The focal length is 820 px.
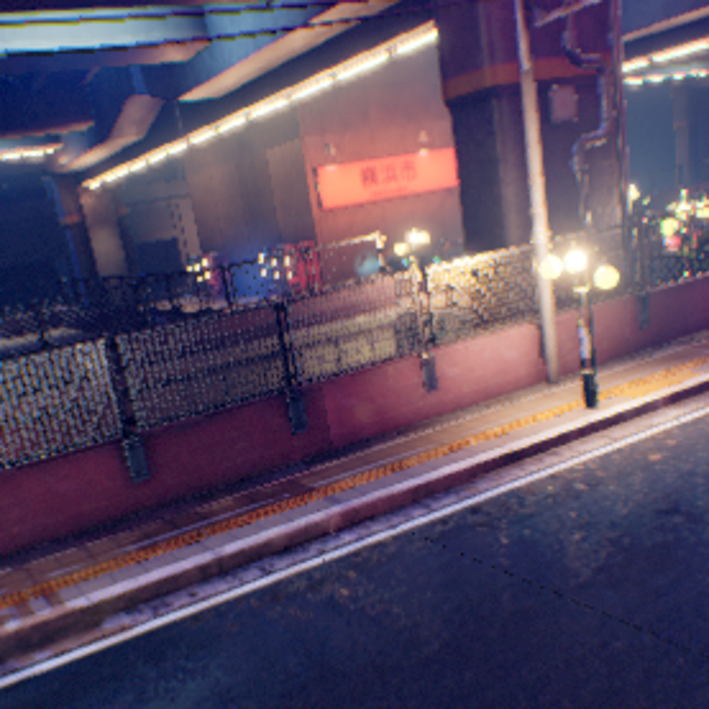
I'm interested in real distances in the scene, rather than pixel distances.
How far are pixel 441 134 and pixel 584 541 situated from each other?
29437 millimetres

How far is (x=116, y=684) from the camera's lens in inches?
255

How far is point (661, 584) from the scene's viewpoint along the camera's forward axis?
22.8 ft

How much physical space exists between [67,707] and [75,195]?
124 ft

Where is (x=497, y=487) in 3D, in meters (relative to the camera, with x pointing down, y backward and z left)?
(1.66, -9.83, -1.68)

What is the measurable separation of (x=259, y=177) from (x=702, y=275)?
2302cm

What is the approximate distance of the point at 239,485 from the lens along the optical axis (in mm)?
10596

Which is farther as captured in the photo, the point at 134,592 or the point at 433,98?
the point at 433,98

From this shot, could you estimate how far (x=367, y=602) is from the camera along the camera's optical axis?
24.1 feet

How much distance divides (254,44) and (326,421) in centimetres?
1179

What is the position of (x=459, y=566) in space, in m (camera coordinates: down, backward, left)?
(2.10, -7.82, -0.99)

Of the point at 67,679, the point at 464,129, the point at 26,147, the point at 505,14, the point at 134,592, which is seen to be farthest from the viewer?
the point at 26,147

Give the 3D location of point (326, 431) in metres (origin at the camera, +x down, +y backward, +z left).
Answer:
(1.15, -11.47, 0.44)

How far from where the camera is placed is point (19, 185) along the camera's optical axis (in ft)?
165

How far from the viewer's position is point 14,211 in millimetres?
49433

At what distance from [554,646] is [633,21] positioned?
26.1 metres

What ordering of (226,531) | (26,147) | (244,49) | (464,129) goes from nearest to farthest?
(226,531) < (464,129) < (244,49) < (26,147)

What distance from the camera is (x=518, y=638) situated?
639 centimetres

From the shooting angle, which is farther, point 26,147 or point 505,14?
point 26,147

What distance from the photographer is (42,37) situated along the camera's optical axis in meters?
19.6

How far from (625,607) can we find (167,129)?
2619cm

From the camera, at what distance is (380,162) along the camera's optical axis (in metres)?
33.7
